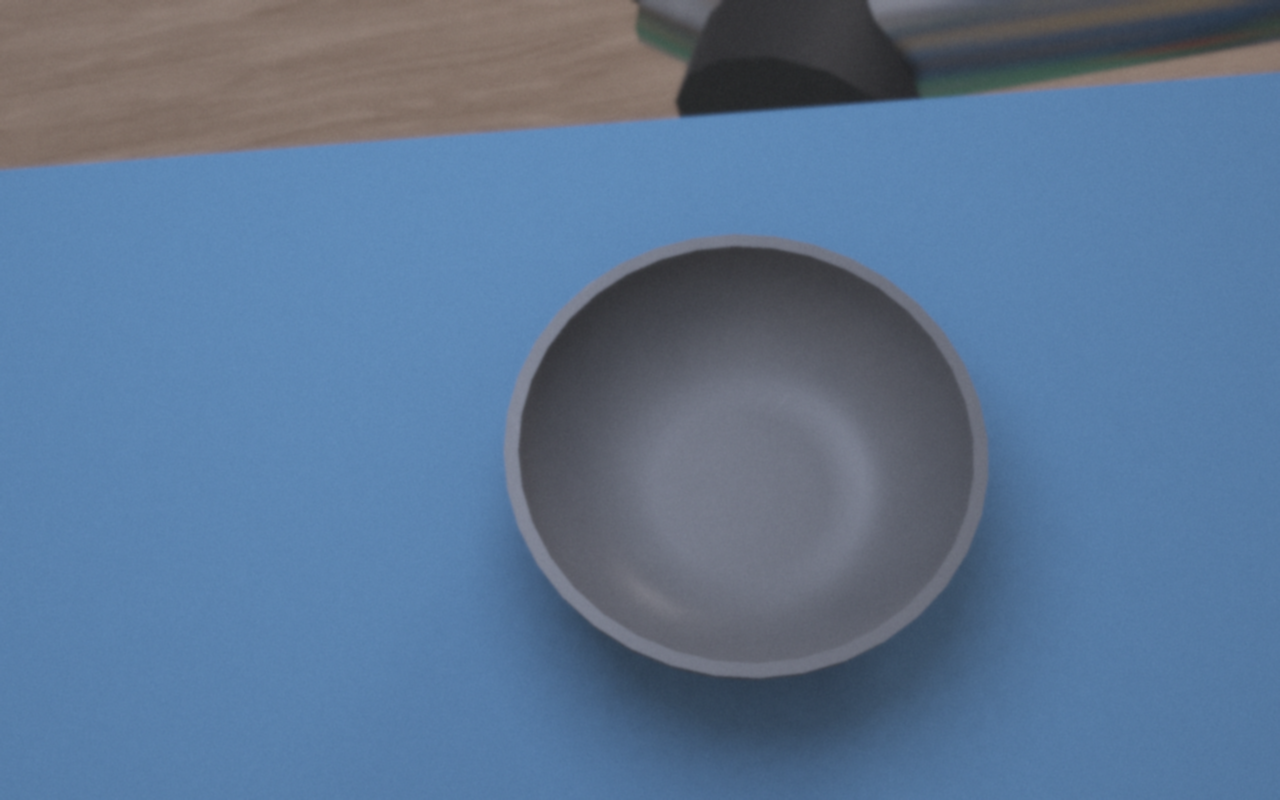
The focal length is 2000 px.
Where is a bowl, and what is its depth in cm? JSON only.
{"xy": [746, 456], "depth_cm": 44.6}
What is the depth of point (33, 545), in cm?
44.0
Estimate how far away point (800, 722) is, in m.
0.42
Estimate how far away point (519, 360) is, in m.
0.46
